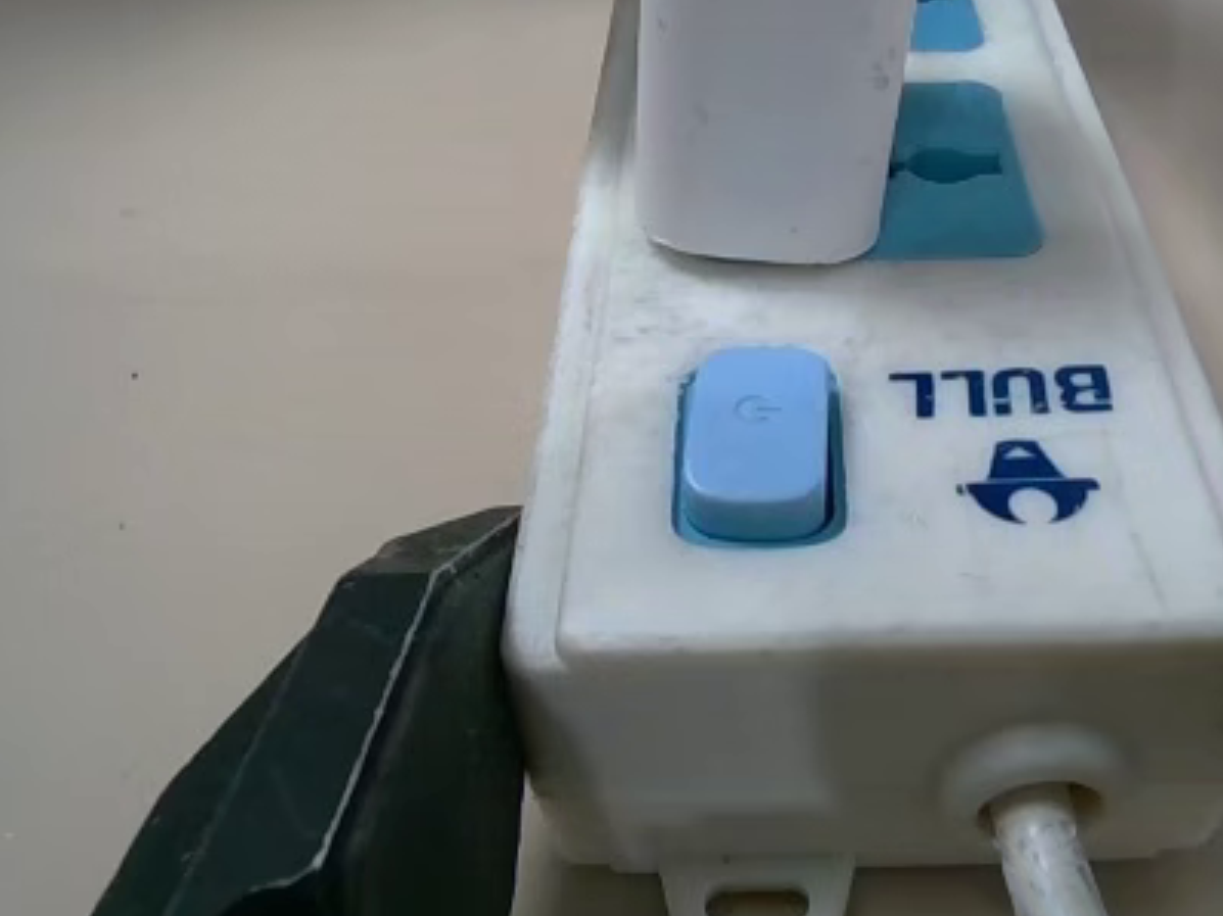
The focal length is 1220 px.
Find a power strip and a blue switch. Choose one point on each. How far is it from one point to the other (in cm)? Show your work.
Power strip: at (783, 693), depth ≈ 8.2 cm
Blue switch: at (755, 448), depth ≈ 8.7 cm
Offset in the image plane ≈ 1.7 cm
Depth offset = 8.7 − 8.2 = 0.5 cm
Distance = √(offset in the image plane² + depth offset²) = √(1.7² + 0.5²) = 1.8 cm
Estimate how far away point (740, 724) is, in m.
0.08
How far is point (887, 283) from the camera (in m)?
0.10
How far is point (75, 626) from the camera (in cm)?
11.8
